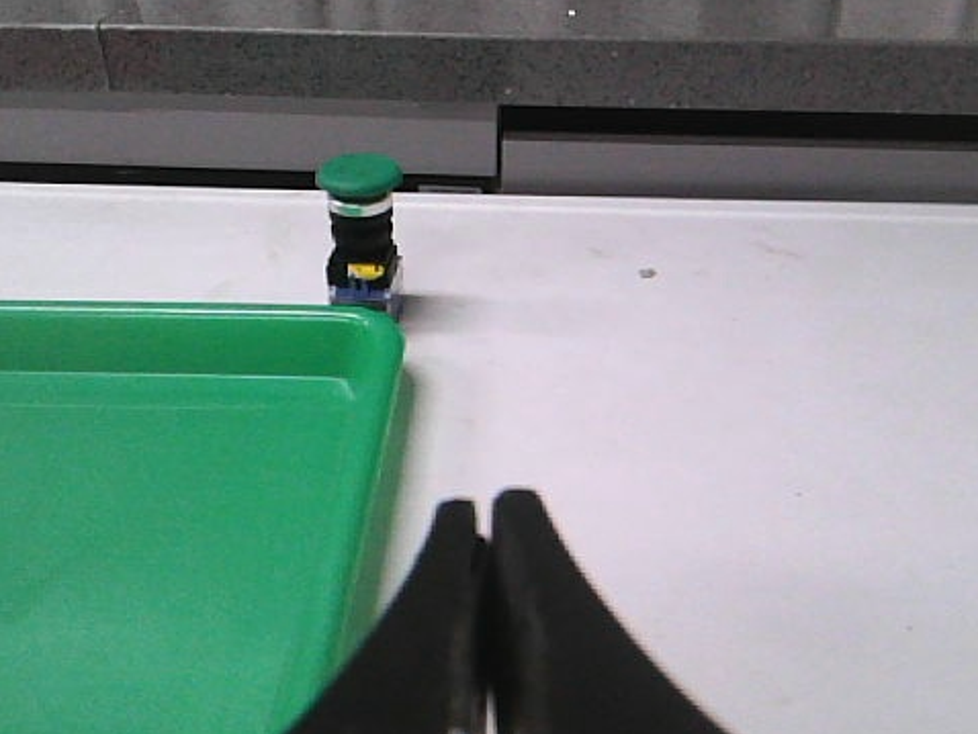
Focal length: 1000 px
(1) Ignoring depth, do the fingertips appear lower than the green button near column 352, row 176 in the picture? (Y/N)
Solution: Y
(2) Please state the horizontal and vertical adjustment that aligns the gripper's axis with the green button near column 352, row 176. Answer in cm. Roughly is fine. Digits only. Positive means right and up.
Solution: (-6, -3)
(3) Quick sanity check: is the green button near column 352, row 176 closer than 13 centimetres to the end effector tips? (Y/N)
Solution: N
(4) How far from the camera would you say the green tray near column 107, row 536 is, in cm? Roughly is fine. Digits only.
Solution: 36
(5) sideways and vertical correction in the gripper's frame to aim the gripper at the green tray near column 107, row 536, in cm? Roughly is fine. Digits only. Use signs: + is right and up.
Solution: (-13, -13)
